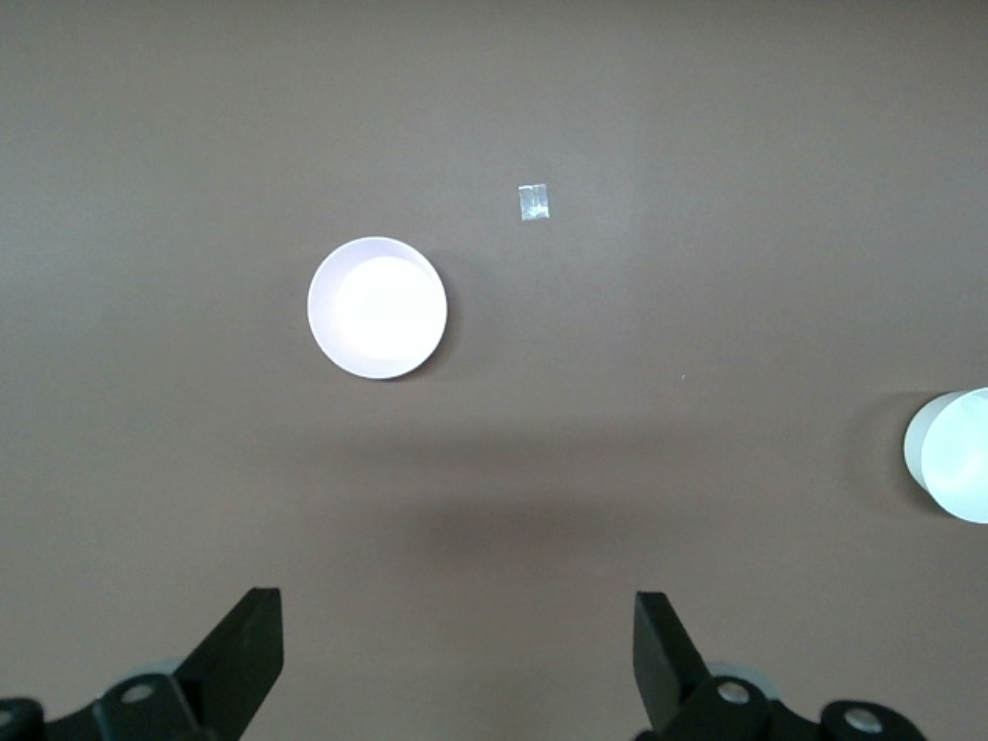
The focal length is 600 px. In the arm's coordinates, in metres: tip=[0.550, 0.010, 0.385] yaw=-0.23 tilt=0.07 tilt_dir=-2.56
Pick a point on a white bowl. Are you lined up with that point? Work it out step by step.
White bowl: pixel (375, 292)
Going straight down, the gripper lands at: (509, 384)
Gap right in the image ~ -0.121 m
Gap up in the image ~ 0.087 m
Image right, in the arm's axes = (cos(yaw), sin(yaw)) = (cos(-0.23), sin(-0.23)) = (0.974, -0.228)
Image up, in the arm's axes = (-sin(yaw), cos(yaw)) = (0.228, 0.974)
Move = gap right * image right + gap up * image up = -0.121 * (0.974, -0.228) + 0.087 * (0.228, 0.974) = (-0.098, 0.112) m
Target = tip + move = (0.550, 0.010) + (-0.098, 0.112) = (0.452, 0.122) m
Distance to move = sqrt((-0.098)**2 + 0.112**2) = 0.149 m
Lined up (within 0.02 m)? 0.149 >= 0.02, so no
